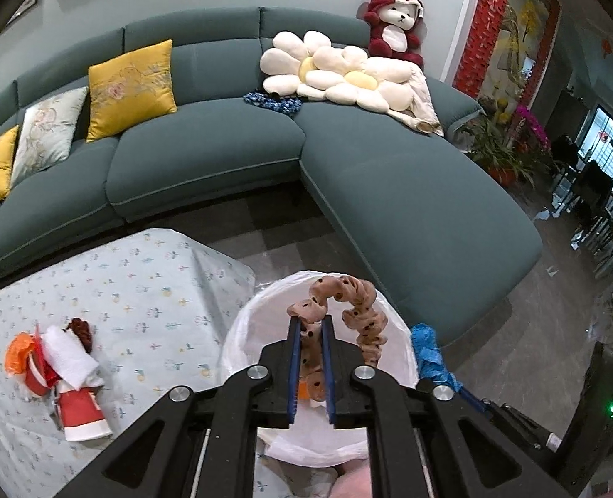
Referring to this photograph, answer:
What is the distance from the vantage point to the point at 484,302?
50.2cm

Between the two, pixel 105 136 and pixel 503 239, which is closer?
pixel 503 239

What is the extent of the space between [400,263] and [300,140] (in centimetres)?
55.5

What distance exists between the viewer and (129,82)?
690 millimetres

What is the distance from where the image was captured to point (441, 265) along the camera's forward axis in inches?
20.78

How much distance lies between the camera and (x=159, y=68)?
746mm

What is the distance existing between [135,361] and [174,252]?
194 millimetres

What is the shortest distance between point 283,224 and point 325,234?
0.593ft

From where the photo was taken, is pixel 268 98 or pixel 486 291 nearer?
pixel 486 291

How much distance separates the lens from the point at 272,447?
0.681 feet

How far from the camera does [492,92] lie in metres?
1.328

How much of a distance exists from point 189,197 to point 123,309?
21.74 inches

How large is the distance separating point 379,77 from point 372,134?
0.503 meters

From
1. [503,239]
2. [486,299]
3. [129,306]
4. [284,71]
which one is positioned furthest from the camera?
[284,71]

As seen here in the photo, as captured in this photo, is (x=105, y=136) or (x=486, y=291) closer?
(x=486, y=291)

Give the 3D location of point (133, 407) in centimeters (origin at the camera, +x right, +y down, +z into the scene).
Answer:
(-22.6, 20.2, 22.7)

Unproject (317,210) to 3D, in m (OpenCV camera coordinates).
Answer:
(0.051, -0.176, 1.154)

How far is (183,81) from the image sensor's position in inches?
34.91

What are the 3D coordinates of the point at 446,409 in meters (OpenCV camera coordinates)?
(0.040, 0.045, 0.054)

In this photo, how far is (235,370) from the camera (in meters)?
0.259

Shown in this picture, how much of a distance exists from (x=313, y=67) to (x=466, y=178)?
2.943 ft

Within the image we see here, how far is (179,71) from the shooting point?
860mm

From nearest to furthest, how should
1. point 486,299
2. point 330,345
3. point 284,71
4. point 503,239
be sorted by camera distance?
point 330,345 < point 486,299 < point 503,239 < point 284,71
